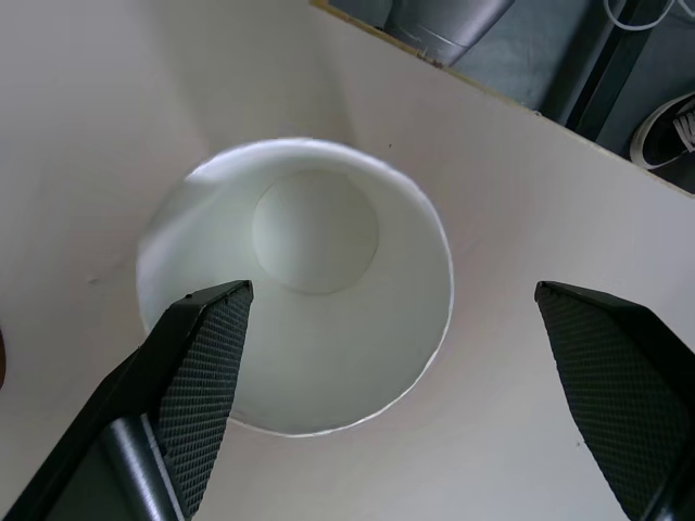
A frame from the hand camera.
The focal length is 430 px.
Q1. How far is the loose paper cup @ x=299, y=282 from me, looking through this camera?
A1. Approx. 18.2 cm

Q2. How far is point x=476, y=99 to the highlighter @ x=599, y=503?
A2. I can't answer that: there isn't a highlighter in the photo.

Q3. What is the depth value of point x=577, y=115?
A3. Approx. 85.6 cm

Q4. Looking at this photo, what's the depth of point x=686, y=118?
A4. Approx. 77.0 cm

